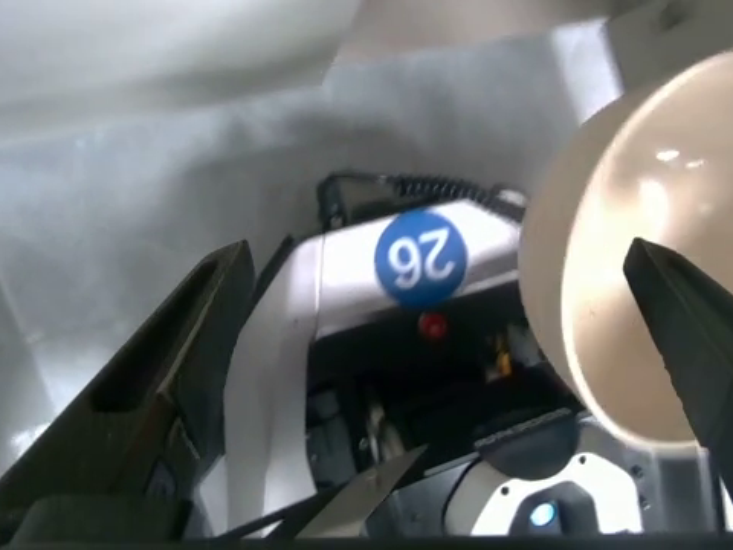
### Tell me: the spot at (272, 64) or the spot at (492, 57), which is nearer the camera?
spot at (272, 64)

### Looking at this photo, what's the depth of the spot at (501, 272) in mm? Number only.
508

### Let me check the distance from the spot at (614, 478) to the spot at (501, 272). In mm, please. Number only.
233

### What is the depth value of the spot at (3, 286) in mm? Number only.
614

### Identify the one closer to the camera: the spot at (170, 130) or the spot at (532, 416).
spot at (532, 416)

